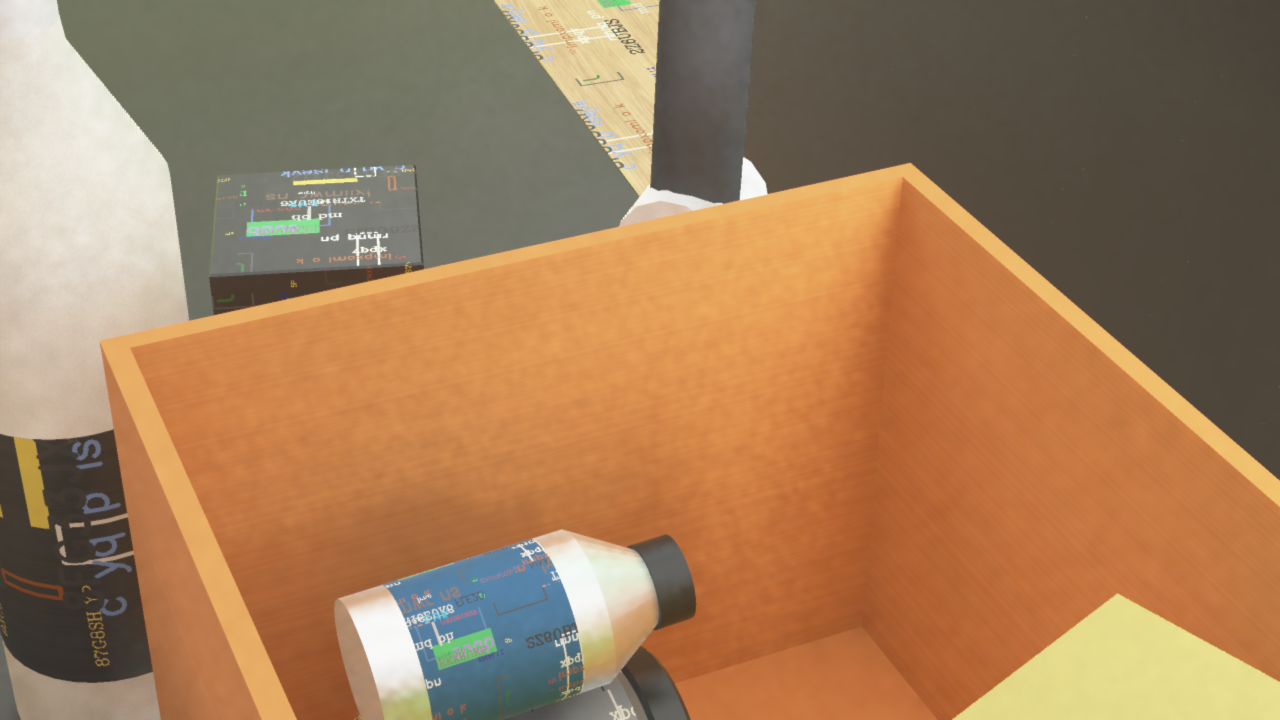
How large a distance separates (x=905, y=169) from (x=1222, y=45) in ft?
1.656

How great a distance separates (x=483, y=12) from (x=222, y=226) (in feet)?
2.156

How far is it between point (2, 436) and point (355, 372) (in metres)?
0.134

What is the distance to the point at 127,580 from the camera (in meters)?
0.772

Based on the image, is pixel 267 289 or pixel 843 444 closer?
pixel 267 289

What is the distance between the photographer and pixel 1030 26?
1.401 meters

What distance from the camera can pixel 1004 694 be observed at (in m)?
0.577

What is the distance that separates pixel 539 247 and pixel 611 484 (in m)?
0.109

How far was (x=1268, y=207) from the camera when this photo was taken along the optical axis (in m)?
1.184

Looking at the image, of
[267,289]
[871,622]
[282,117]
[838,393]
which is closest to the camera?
[267,289]

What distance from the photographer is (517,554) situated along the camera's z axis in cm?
67.8

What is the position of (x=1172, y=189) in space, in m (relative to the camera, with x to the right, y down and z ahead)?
(0.327, -0.105, 1.274)

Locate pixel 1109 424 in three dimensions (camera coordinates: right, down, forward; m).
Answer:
(0.152, 0.021, 0.671)

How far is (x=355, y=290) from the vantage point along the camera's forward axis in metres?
0.692

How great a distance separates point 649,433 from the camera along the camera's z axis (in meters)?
0.774

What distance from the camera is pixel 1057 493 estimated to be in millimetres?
711

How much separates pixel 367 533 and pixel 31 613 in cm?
14.1

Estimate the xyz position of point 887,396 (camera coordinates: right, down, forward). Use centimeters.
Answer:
(9.7, 1.4, 81.2)

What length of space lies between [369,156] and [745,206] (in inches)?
21.08

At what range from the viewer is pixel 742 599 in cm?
84.2

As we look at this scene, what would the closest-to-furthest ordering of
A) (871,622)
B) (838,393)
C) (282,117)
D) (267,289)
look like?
(267,289) < (838,393) < (871,622) < (282,117)
